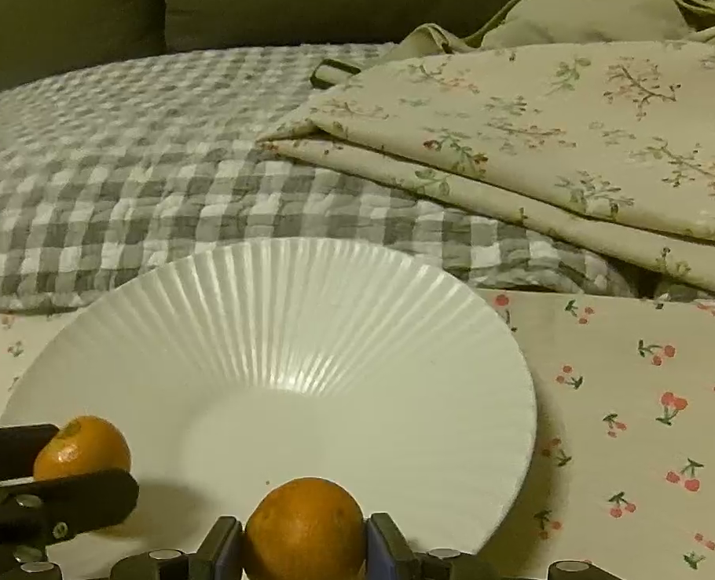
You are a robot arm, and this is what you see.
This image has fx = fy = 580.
Prompt: Of the two, the point at column 204, row 268 and the point at column 511, row 86, which is closest to the camera?
Response: Pretty sure it's the point at column 204, row 268.

Prompt: Along the viewing direction, how far away is the point at column 676, row 338?
Response: The point at column 676, row 338 sits about 24.6cm away.

Prompt: Checking: how far is the point at column 445, row 468 from my camera right now?
Response: Roughly 19.5cm from the viewpoint.

Prompt: Tell me the distance from the viewpoint to the point at column 115, row 173.
Response: It's 36.8cm away.

Prompt: Report the depth value at the point at column 445, row 241.
Response: It's roughly 30.3cm from the lens.

